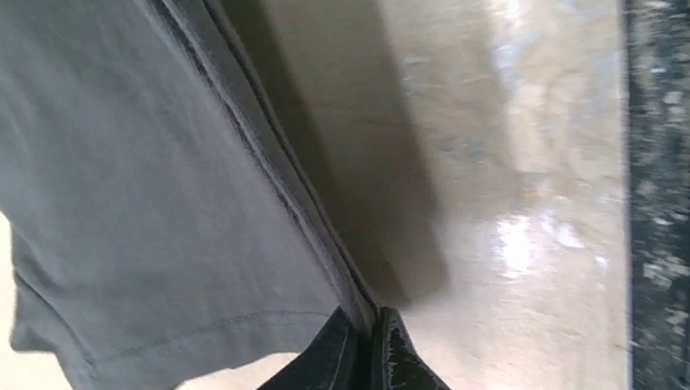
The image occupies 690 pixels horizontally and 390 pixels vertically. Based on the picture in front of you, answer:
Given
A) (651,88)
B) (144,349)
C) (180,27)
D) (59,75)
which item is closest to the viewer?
(651,88)

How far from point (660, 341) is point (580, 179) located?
2.40 inches

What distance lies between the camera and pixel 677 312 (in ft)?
0.513

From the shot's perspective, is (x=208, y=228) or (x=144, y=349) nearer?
(x=208, y=228)

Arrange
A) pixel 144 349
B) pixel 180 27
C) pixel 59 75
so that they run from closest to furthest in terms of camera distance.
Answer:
1. pixel 180 27
2. pixel 59 75
3. pixel 144 349

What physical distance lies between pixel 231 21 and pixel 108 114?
53 mm

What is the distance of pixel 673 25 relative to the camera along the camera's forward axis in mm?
127

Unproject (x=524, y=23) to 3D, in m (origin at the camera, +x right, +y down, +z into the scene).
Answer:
(0.045, -0.043, 0.138)

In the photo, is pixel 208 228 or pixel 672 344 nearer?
pixel 672 344

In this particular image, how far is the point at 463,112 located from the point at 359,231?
0.169ft

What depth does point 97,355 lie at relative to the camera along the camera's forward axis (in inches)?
9.02

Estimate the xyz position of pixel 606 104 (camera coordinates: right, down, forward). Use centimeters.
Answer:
(6.7, -2.3, 13.9)

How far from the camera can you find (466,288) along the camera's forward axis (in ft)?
0.575

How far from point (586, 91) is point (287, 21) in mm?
82

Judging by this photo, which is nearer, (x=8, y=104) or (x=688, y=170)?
(x=688, y=170)

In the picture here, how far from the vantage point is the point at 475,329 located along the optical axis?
0.181 metres

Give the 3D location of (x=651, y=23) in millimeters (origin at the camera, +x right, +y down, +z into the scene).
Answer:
(73, -41, 128)

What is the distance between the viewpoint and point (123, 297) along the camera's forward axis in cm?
21.4

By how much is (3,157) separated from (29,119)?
2.1cm

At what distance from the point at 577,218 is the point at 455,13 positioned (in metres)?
0.066

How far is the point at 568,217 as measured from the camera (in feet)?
0.508

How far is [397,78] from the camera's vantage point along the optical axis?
154 mm

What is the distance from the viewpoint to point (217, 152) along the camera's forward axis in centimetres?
17.6
